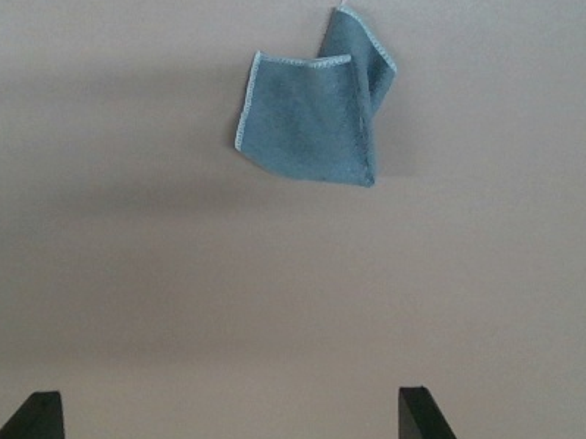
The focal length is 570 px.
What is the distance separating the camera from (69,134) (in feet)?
1.729

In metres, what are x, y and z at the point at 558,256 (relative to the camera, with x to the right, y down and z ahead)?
(0.260, 0.035, 0.566)

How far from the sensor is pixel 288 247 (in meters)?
0.567

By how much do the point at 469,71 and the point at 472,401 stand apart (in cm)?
35.1

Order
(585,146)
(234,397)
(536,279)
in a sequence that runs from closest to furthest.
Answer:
(585,146), (536,279), (234,397)

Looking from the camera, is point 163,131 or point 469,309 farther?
point 469,309

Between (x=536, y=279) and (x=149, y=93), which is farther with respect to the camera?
(x=536, y=279)

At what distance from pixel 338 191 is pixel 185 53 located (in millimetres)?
191

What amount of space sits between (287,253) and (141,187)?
0.513 ft

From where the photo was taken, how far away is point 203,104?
20.41 inches

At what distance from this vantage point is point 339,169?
0.512 metres

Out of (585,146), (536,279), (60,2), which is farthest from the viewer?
(536,279)

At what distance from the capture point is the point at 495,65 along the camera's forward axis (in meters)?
0.503

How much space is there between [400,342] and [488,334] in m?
0.090

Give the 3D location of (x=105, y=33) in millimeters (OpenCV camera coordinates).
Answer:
(-169, -167, 494)

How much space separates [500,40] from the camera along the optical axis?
495 millimetres

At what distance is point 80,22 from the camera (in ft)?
1.612

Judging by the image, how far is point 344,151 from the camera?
50.3cm

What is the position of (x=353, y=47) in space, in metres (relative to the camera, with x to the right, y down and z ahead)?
(0.051, -0.145, 0.474)

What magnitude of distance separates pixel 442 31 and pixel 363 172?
0.464ft

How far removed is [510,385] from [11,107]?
0.578 meters

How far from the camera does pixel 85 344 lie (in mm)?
607

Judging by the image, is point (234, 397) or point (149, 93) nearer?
point (149, 93)
